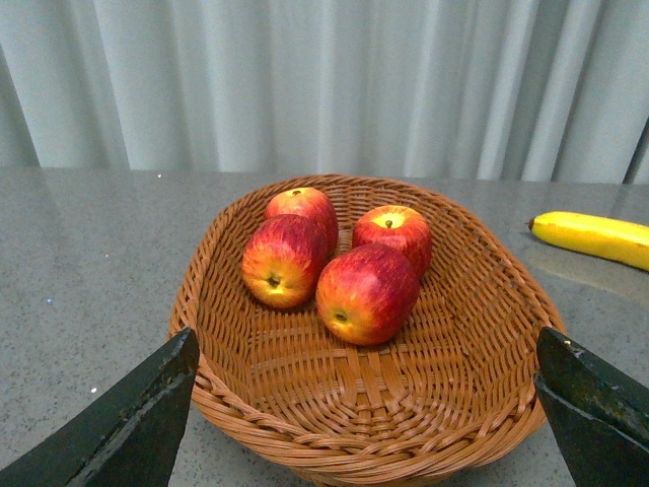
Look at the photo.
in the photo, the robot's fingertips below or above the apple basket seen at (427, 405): above
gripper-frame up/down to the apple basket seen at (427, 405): down by 5.5 inches
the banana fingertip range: 17.0 inches
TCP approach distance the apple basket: 3.6 inches
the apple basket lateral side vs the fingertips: right
